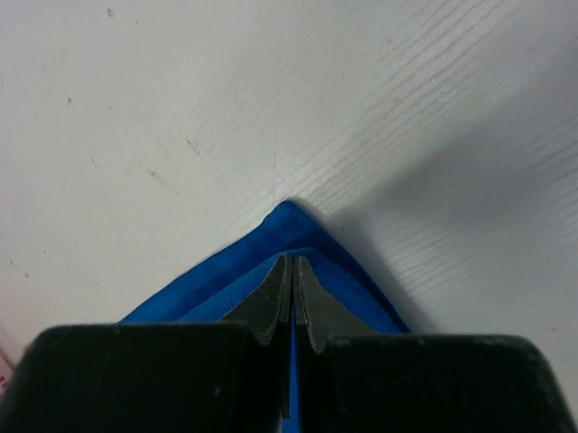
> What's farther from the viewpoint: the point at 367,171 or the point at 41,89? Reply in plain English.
The farther one is the point at 41,89.
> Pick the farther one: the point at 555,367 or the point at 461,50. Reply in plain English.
The point at 555,367 is further away.
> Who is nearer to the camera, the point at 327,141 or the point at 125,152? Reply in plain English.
The point at 327,141 is nearer the lens.
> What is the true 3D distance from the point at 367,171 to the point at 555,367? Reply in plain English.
About 4.6 inches.
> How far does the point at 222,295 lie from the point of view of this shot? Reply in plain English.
Roughly 9.1 inches from the viewpoint.
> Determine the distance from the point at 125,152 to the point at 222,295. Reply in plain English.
4.4 inches
